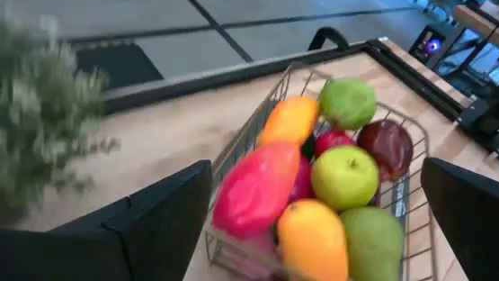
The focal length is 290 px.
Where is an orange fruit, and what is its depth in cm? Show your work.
Location: (310, 225)
Edge pixels: (280, 240), (345, 240)
Size in the image = 345 - 280 = 65 px
Physical size ≈ 6.0 cm
Distance = focal length · physical size / size in the image = 290 · 6.0 / 65 = 26.8 cm
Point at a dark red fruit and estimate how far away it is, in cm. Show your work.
Location: (384, 140)
Edge pixels: (372, 122), (405, 173)
Size in the image = √((405 - 372)² + (173 - 122)²) = 61 px
Physical size ≈ 7.9 cm
Distance = focal length · physical size / size in the image = 290 · 7.9 / 61 = 37.6 cm
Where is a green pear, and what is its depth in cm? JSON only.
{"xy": [374, 231], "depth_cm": 28.0}
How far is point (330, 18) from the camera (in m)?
3.218
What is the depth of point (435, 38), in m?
2.610
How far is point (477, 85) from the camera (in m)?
2.776
